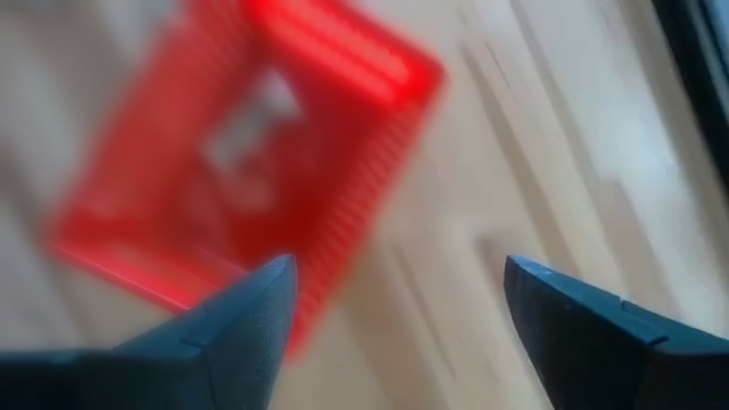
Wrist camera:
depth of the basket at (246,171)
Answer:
Approximately 8.0 in.
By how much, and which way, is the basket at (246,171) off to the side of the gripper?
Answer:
Left by 3.1 in.
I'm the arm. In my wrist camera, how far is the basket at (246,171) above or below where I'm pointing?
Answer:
Up by 0.1 in.
